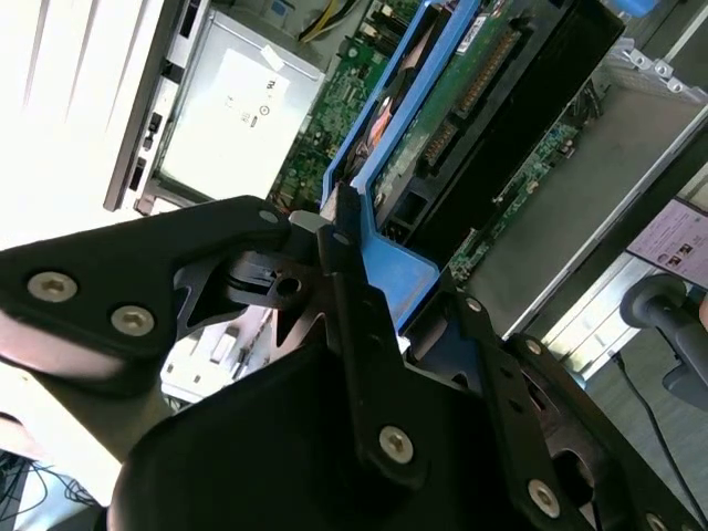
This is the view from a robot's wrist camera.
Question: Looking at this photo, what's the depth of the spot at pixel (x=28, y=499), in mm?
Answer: 1817 millimetres.

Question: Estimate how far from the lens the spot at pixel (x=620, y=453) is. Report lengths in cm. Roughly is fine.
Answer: 9 centimetres.

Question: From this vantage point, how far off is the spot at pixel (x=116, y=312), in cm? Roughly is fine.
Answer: 7 centimetres.

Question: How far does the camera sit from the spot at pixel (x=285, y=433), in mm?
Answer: 65 millimetres.

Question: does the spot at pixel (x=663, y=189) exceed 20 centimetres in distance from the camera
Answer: Yes.

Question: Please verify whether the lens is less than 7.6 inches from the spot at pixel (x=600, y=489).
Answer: Yes.

